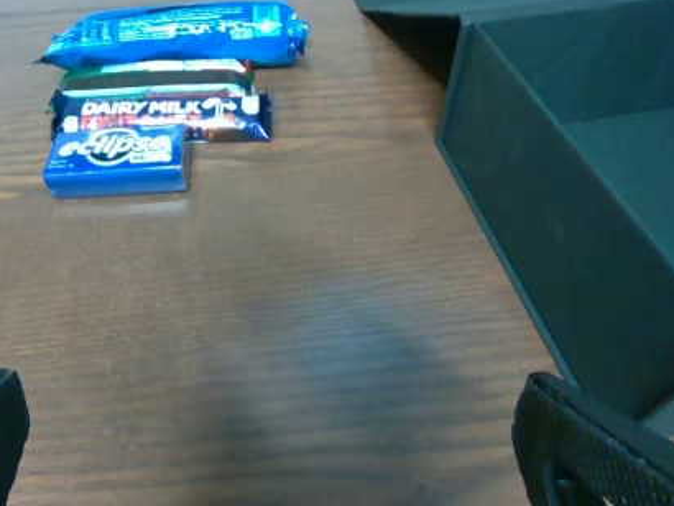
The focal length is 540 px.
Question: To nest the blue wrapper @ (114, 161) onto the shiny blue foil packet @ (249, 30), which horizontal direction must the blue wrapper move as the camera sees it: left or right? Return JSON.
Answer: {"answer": "right"}

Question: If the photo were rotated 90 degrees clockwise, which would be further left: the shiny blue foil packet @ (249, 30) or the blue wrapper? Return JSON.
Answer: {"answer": "the blue wrapper"}

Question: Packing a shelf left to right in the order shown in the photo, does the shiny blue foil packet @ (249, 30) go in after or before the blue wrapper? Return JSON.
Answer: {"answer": "after"}

